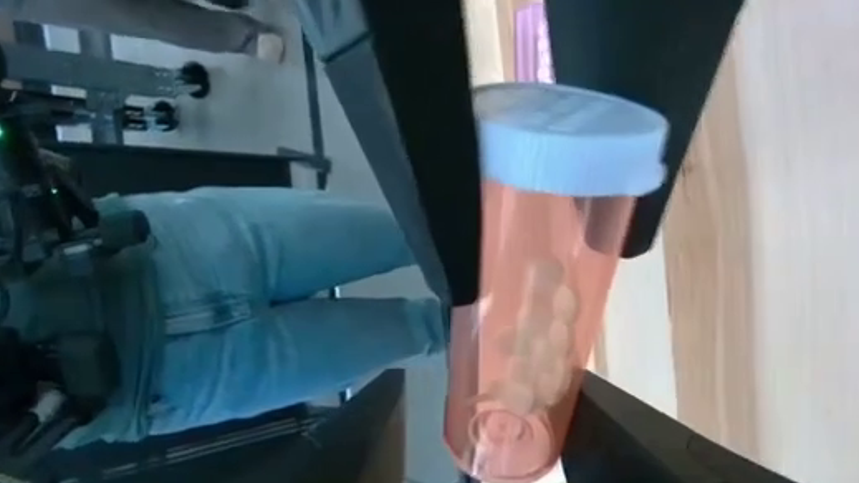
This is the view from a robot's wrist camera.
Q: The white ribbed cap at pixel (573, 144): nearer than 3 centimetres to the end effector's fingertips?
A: No
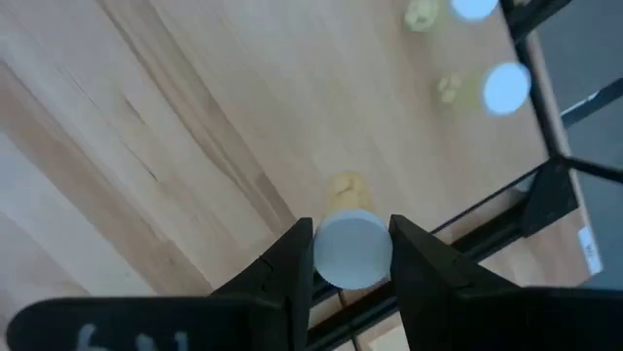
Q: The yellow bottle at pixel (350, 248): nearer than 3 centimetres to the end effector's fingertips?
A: Yes
